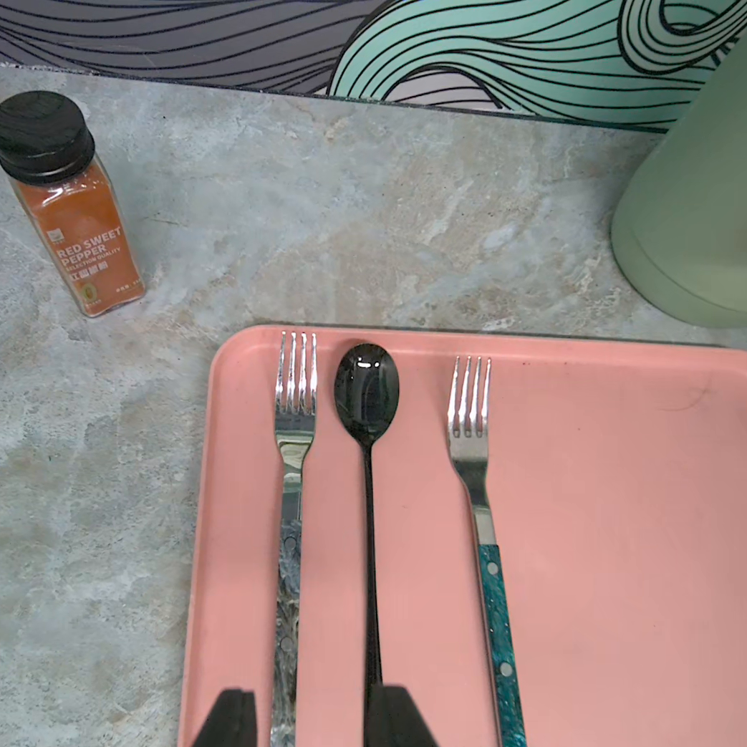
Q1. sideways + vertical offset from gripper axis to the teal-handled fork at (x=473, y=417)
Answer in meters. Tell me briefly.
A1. It's 0.097 meters right and 0.037 meters down.

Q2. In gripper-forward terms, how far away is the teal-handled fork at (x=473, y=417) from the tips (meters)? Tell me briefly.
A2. It's 0.205 meters.

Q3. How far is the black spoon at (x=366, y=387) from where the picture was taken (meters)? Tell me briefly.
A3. Its depth is about 0.281 meters.

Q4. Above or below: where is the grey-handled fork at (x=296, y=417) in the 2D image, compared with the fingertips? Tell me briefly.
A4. In the 2D image, the grey-handled fork at (x=296, y=417) is above the fingertips.

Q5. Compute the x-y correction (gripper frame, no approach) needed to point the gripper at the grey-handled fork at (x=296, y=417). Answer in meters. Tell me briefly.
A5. Go 0.011 meters left and 0.033 meters down.

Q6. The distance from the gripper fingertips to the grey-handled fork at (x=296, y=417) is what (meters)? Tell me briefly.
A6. About 0.199 meters straight-line.

